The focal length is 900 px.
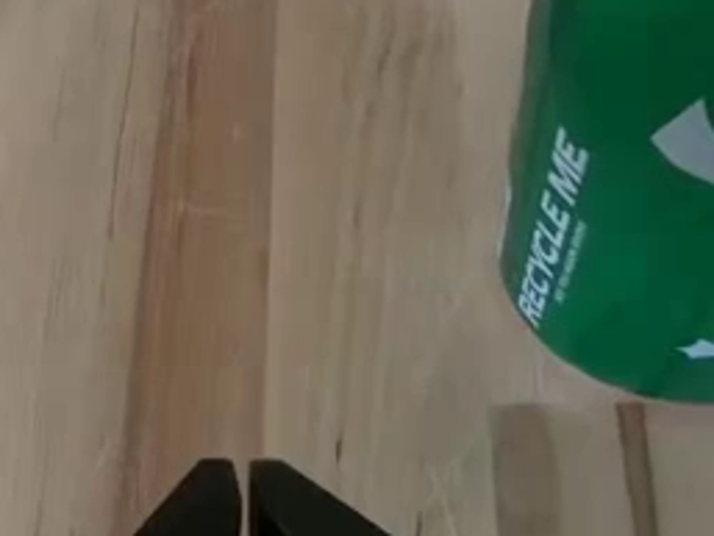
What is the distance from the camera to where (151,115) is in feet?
0.737

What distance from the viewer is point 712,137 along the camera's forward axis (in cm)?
11.3

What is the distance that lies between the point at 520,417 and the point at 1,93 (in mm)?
156

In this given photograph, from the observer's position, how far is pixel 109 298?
199 mm

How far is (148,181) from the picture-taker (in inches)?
8.44

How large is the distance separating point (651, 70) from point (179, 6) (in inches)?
6.36

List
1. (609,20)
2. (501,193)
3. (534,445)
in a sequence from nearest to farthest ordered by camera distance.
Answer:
(609,20) → (534,445) → (501,193)

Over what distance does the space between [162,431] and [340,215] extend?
63 millimetres

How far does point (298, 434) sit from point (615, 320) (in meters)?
0.063

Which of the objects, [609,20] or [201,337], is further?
[201,337]

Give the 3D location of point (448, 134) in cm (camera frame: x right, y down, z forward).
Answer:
(1.9, -3.0, 21.5)

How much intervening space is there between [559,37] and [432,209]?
8.4 cm

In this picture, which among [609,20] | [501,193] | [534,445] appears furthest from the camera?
[501,193]

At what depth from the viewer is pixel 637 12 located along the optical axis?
0.350 ft

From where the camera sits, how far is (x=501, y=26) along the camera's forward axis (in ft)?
0.753

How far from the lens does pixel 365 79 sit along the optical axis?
22.5 centimetres

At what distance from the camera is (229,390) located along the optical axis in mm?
186

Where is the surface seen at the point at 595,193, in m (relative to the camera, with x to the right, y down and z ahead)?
(0.031, -0.010, 0.132)

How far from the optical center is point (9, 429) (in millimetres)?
184

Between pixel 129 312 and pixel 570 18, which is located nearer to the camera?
pixel 570 18

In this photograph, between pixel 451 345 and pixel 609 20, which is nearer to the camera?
pixel 609 20

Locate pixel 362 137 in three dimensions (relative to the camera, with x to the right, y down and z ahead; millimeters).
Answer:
(0, -30, 216)

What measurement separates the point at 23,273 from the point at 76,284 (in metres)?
0.014
